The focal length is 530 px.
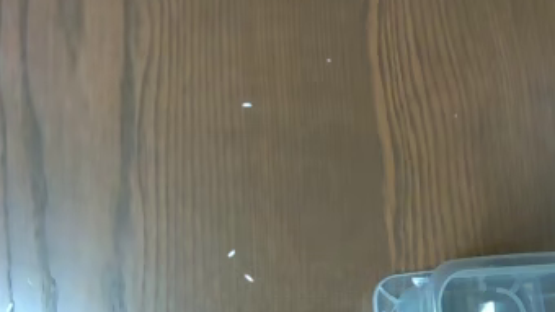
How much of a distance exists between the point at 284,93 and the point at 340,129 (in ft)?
0.17

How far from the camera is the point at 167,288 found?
0.38 metres

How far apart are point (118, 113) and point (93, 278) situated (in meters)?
0.12

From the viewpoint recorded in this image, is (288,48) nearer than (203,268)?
No

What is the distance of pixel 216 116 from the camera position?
416 millimetres

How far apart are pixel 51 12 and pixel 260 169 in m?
0.19

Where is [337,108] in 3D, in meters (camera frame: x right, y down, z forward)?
(0.049, -0.038, 0.431)

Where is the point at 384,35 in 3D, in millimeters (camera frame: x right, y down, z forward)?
(93, -104, 457)

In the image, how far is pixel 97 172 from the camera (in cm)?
39.4

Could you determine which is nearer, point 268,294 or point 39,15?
point 268,294

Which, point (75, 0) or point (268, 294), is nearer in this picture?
point (268, 294)

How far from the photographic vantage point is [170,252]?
15.08 inches

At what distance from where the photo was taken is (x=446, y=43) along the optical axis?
46.3 centimetres

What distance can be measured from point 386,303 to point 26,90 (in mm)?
300

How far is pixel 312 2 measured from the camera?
457 millimetres

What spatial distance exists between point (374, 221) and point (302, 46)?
155 mm

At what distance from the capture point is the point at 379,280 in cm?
39.4

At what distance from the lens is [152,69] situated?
1.383 ft

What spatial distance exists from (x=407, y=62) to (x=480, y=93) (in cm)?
7.2

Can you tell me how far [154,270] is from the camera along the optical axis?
378 mm

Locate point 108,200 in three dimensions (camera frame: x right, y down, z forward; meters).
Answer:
(-0.116, 0.032, 0.389)
